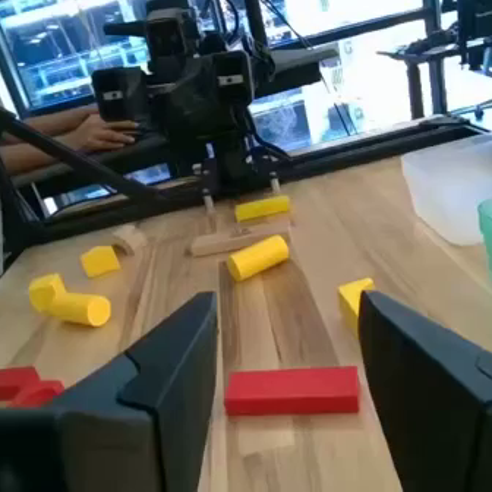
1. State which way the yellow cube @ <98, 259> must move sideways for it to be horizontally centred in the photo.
right
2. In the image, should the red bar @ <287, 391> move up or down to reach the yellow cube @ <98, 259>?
up
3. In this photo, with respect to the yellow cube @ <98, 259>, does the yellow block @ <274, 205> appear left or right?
right
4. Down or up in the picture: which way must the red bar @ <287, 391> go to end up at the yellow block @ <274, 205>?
up
